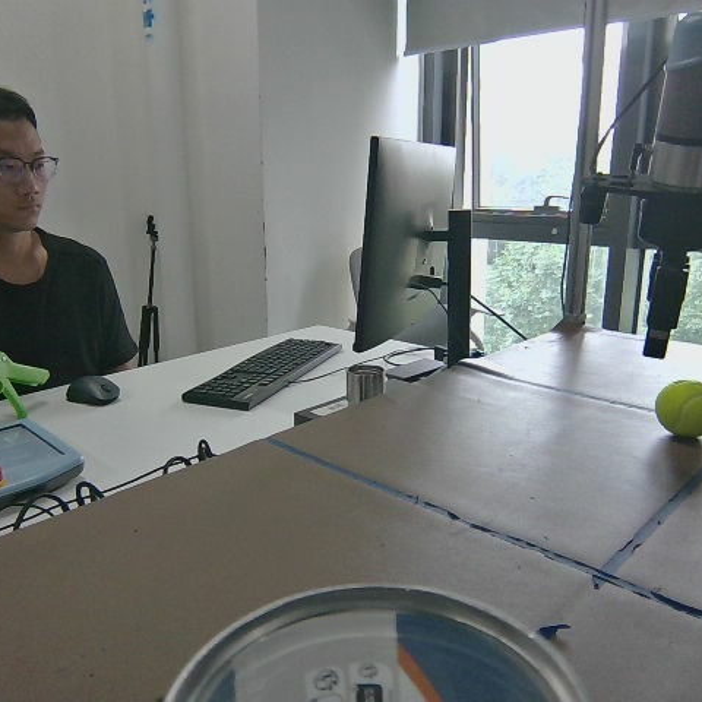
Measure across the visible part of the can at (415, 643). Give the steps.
Physical size ≈ 22.6 cm
Edges: (208, 643), (549, 643)
Size in the image = 549 - 208 = 341 px
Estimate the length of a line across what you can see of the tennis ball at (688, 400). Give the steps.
Physical size ≈ 6.2 cm
Edges: (688, 380), (688, 436)
Size in the image = 436 - 380 = 56 px
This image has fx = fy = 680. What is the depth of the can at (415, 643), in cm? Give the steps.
Depth = focal length · physical size / size in the image = 680 · 22.6 / 341 = 45.1 cm
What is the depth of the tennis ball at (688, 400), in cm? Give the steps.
Depth = focal length · physical size / size in the image = 680 · 6.2 / 56 = 75.3 cm
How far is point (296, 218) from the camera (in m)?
2.432
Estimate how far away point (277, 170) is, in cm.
233.1
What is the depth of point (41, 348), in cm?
134.2
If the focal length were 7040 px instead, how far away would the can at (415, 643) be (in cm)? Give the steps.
Depth = focal length · physical size / size in the image = 7040 · 22.6 / 341 = 466.6 cm
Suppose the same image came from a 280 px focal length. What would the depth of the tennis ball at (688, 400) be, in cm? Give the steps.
Depth = focal length · physical size / size in the image = 280 · 6.2 / 56 = 31.0 cm
